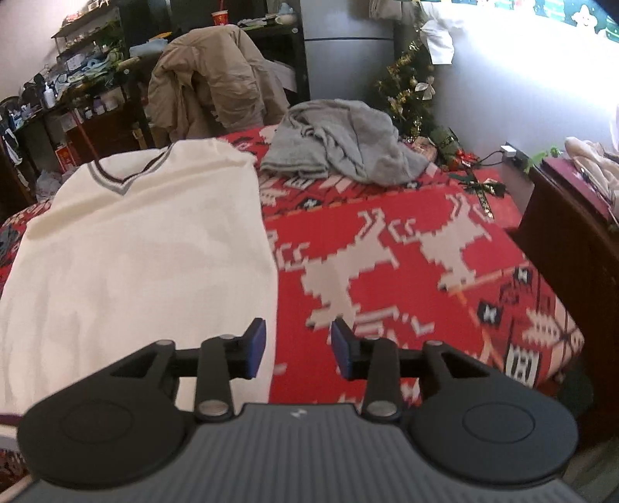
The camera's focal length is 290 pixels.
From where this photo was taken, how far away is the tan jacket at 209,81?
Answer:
86.8 cm
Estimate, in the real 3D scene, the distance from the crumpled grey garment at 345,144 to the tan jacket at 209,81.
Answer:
78.8 cm
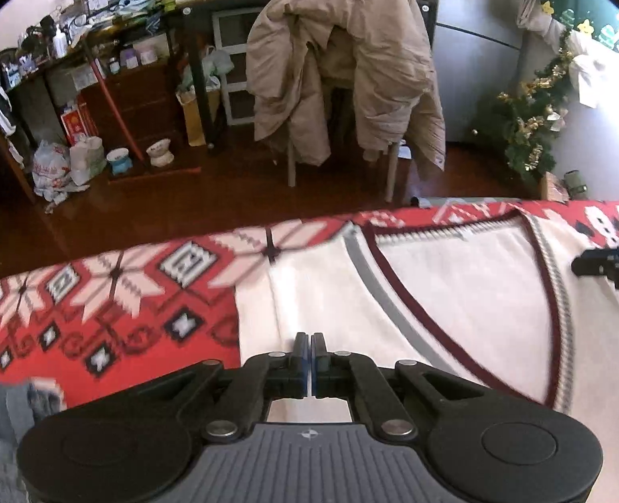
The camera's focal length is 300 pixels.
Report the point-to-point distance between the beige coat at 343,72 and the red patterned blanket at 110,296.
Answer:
77.1 cm
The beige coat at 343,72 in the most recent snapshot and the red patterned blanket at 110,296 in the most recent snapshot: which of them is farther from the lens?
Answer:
The beige coat
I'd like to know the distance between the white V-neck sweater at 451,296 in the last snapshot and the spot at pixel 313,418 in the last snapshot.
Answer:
12.3 cm
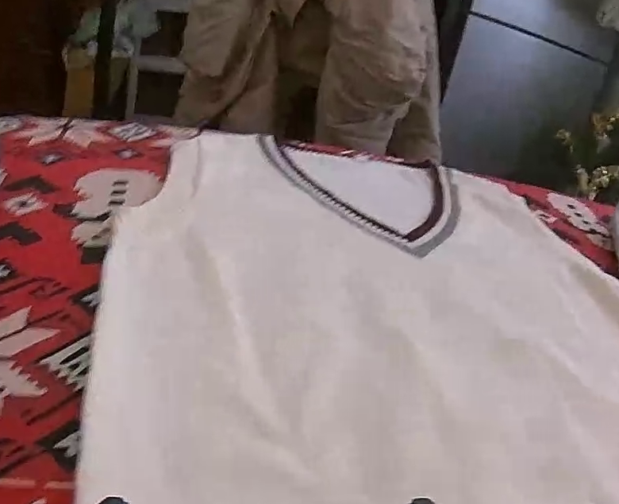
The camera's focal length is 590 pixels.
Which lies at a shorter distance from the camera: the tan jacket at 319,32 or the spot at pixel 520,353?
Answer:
The spot at pixel 520,353
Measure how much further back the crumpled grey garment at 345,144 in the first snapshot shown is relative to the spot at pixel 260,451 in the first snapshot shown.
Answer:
32.7 cm
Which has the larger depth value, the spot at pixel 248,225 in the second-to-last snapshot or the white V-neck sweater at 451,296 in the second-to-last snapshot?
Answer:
The spot at pixel 248,225 in the second-to-last snapshot
